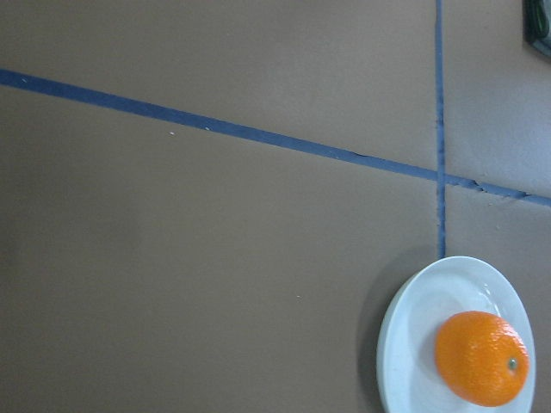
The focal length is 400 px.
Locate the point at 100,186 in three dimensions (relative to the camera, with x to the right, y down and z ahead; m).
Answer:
(-0.114, -0.015, 0.260)

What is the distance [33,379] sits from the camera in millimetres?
233

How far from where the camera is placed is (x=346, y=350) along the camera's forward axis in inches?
12.86

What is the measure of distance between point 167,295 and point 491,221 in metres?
0.338

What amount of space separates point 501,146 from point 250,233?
0.315 m

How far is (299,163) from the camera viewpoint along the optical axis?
0.327 metres

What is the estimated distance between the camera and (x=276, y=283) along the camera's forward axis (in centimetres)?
30.7

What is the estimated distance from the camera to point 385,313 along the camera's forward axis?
0.348 meters

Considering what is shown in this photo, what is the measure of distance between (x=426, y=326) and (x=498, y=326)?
0.059 metres

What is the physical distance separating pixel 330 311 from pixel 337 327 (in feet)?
0.048

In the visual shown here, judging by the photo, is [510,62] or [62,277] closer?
[62,277]

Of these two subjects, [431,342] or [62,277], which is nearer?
[62,277]

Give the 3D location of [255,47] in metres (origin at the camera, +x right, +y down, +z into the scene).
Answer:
(-0.017, -0.129, 0.321)

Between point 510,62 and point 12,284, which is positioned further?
point 510,62

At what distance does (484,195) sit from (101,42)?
15.03 inches

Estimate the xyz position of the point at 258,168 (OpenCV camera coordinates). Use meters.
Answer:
(-0.013, -0.032, 0.310)

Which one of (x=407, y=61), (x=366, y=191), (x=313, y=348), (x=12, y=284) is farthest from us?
(x=407, y=61)

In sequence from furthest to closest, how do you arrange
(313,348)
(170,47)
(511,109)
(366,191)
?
(511,109) > (366,191) > (313,348) > (170,47)

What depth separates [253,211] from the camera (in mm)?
305

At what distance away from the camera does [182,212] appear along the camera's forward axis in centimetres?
28.1

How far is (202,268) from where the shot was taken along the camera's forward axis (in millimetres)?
283

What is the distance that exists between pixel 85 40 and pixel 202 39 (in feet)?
0.268

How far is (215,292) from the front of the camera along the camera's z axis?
285 millimetres
